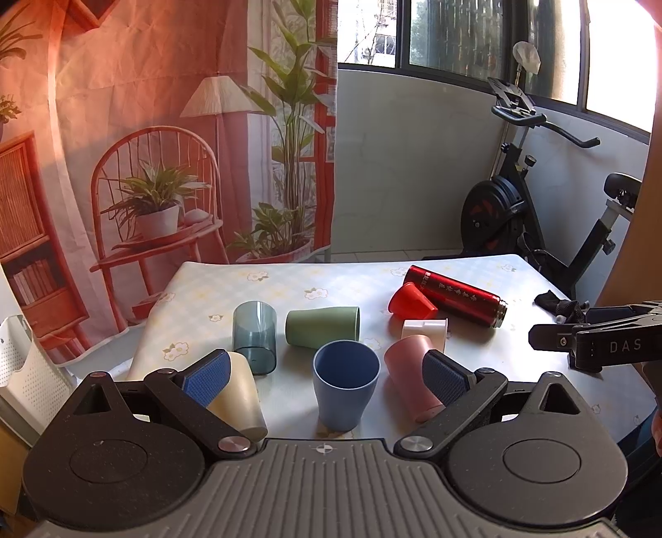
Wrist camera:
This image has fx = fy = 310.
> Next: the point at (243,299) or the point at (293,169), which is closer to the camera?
The point at (243,299)
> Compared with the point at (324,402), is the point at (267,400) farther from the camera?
Yes
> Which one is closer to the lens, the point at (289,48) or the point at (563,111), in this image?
The point at (289,48)
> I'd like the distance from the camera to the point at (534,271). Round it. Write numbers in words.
Sixty-nine centimetres
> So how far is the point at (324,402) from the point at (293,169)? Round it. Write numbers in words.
Ninety-three centimetres
